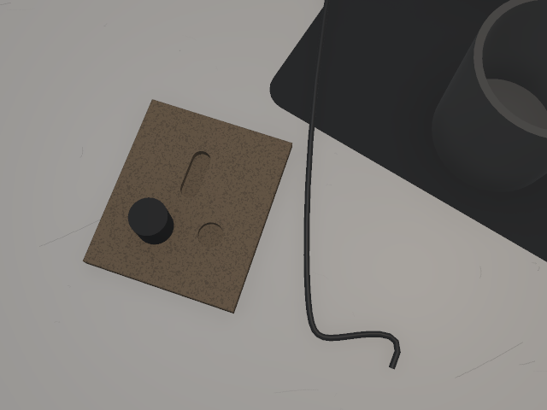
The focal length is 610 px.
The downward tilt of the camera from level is 74 deg.
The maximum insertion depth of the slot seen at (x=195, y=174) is 0.006 m.
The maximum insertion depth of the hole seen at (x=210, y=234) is 0.004 m.
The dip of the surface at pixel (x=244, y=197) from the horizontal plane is 0 deg.
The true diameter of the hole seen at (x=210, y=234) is 0.017 m.
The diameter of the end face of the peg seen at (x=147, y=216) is 0.024 m.
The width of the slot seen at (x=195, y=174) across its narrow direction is 0.013 m.
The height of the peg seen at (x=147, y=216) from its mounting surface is 0.025 m.
